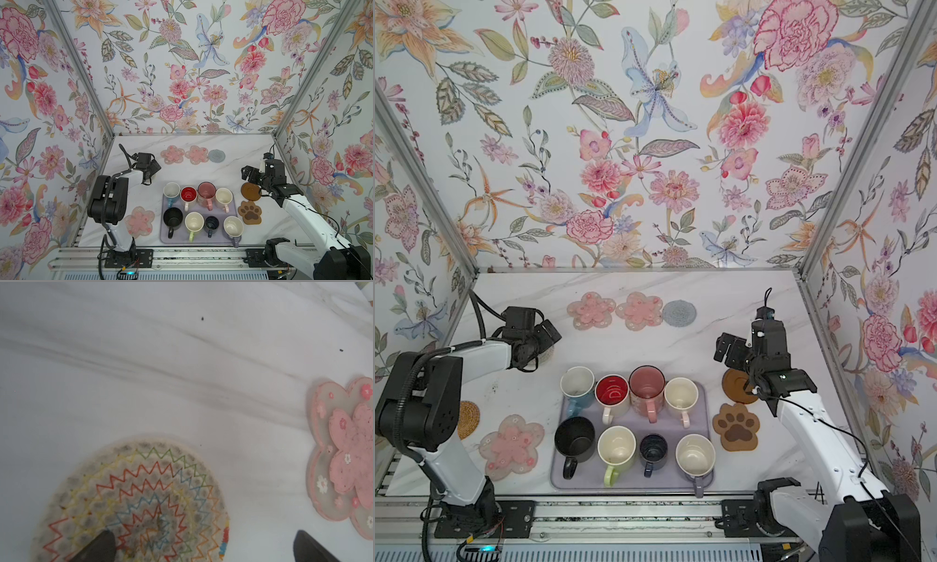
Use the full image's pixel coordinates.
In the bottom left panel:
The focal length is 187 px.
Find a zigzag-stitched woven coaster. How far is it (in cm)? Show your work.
Location: (142, 491)
Endpoints: (39, 523), (229, 523)
Apparent span = 229 - 39 = 190 px
Actual span ≈ 10.6 cm
Distance from the camera = focal length * actual span / apparent span = 187 * 10.6 / 190 = 10.4 cm
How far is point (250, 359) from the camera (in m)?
0.150
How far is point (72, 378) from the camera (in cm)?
10.4
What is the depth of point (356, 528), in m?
0.175
